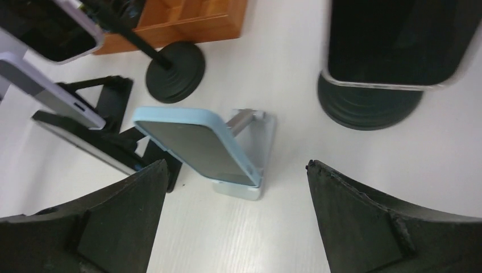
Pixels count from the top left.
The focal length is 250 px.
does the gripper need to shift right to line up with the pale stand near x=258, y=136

Yes.

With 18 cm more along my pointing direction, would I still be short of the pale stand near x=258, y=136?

No.

